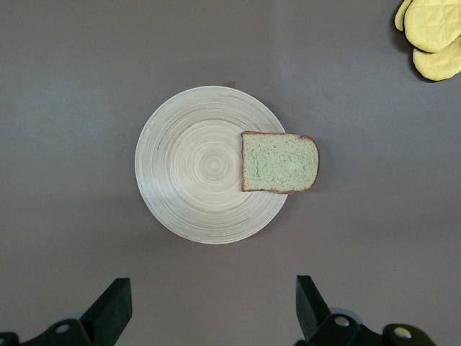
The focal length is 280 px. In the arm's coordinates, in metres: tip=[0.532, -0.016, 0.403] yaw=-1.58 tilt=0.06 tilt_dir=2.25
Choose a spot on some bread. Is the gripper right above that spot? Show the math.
Bread: at (279, 161)
Spot straight below the gripper: (237, 181)
Error right in the image ~ 0.077 m
Error up in the image ~ 0.042 m
Image right, in the arm's axes = (cos(yaw), sin(yaw)) = (cos(-1.58), sin(-1.58)) = (-0.009, -1.000)
Image up, in the arm's axes = (-sin(yaw), cos(yaw)) = (1.000, -0.009)
Move = error right * image right + error up * image up = 0.077 * (-0.009, -1.000) + 0.042 * (1.000, -0.009) = (0.041, -0.077) m
New position = tip + move = (0.532, -0.016) + (0.041, -0.077) = (0.573, -0.093) m
Distance to move = sqrt(0.041**2 + (-0.077)**2) = 0.087 m
Lined up (within 0.02 m)? 0.087 >= 0.02, so no
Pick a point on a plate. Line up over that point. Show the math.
Plate: at (188, 158)
Spot straight below the gripper: (237, 181)
Error right in the image ~ -0.098 m
Error up in the image ~ 0.046 m
Image right, in the arm's axes = (cos(yaw), sin(yaw)) = (cos(-1.58), sin(-1.58)) = (-0.009, -1.000)
Image up, in the arm's axes = (-sin(yaw), cos(yaw)) = (1.000, -0.009)
Move = error right * image right + error up * image up = -0.098 * (-0.009, -1.000) + 0.046 * (1.000, -0.009) = (0.047, 0.098) m
New position = tip + move = (0.532, -0.016) + (0.047, 0.098) = (0.579, 0.082) m
Distance to move = sqrt(0.047**2 + 0.098**2) = 0.109 m
Lined up already (within 0.02 m)? 0.109 >= 0.02, so no
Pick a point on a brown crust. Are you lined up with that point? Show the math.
Brown crust: at (301, 137)
Spot straight below the gripper: (237, 181)
Error right in the image ~ 0.114 m
Error up in the image ~ 0.086 m
Image right, in the arm's axes = (cos(yaw), sin(yaw)) = (cos(-1.58), sin(-1.58)) = (-0.009, -1.000)
Image up, in the arm's axes = (-sin(yaw), cos(yaw)) = (1.000, -0.009)
Move = error right * image right + error up * image up = 0.114 * (-0.009, -1.000) + 0.086 * (1.000, -0.009) = (0.085, -0.115) m
New position = tip + move = (0.532, -0.016) + (0.085, -0.115) = (0.617, -0.131) m
Distance to move = sqrt(0.085**2 + (-0.115)**2) = 0.143 m
Lined up (within 0.02 m)? 0.143 >= 0.02, so no
